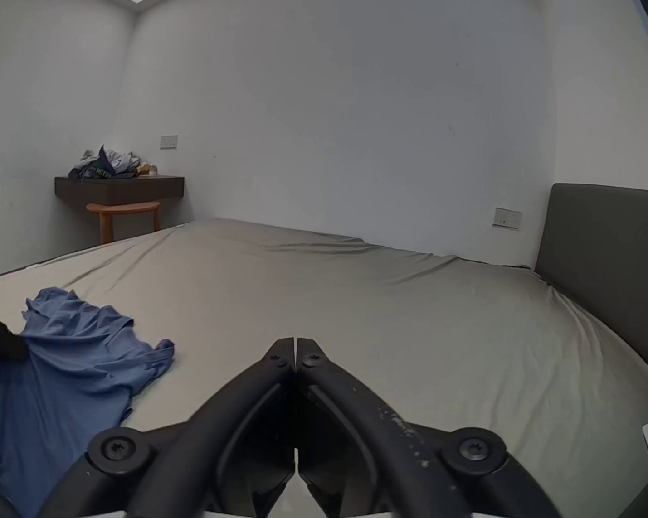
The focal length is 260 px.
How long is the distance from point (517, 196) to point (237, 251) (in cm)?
144.1

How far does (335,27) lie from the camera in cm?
105.0

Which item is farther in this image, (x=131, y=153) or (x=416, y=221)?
(x=131, y=153)

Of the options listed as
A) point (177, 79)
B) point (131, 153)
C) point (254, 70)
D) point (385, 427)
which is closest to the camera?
point (385, 427)

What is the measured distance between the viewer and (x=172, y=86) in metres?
1.339

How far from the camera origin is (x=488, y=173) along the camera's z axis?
1.135 metres

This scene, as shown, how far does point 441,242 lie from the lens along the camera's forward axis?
129.8cm

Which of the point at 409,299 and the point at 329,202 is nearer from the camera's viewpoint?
the point at 409,299

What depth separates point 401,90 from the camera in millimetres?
1107

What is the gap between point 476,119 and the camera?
1.065m

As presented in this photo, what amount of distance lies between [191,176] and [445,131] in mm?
1576

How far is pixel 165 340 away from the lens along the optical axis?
416 millimetres

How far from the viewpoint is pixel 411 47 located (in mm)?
1014

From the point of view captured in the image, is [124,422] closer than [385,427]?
No

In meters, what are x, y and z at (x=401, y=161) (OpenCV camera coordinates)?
(0.409, -0.491, 1.221)

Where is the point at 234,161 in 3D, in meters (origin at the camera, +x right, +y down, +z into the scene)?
(-0.537, -0.584, 1.410)

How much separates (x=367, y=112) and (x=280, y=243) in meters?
0.814

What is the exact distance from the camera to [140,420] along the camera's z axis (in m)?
0.259

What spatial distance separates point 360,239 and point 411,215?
0.989 ft

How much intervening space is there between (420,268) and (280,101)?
115.0cm

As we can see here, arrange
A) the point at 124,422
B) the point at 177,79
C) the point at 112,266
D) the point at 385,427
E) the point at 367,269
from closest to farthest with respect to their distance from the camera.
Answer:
the point at 385,427 → the point at 124,422 → the point at 112,266 → the point at 367,269 → the point at 177,79

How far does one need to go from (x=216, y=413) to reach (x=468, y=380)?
0.532 metres

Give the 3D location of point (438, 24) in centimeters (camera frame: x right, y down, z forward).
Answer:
(68.5, -125.6, 92.7)
